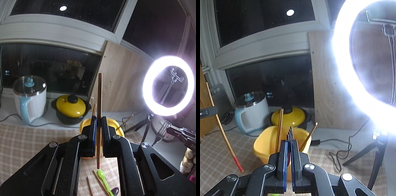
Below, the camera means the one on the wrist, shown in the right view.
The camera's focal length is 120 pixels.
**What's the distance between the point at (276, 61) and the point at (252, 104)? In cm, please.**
25.0 cm.

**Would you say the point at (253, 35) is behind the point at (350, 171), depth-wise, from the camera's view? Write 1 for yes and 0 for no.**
1

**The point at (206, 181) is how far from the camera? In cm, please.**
28.3 cm.

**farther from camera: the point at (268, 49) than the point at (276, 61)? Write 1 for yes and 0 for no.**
0

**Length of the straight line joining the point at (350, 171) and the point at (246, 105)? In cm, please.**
49.3 cm.

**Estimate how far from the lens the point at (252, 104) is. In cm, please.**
51.0 cm.

